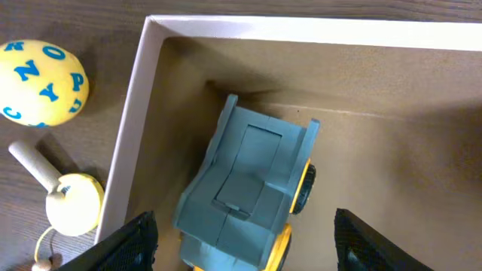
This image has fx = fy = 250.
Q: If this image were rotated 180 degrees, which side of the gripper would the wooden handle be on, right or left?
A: right
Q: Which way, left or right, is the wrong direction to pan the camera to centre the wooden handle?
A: right
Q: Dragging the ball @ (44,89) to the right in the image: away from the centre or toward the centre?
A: toward the centre
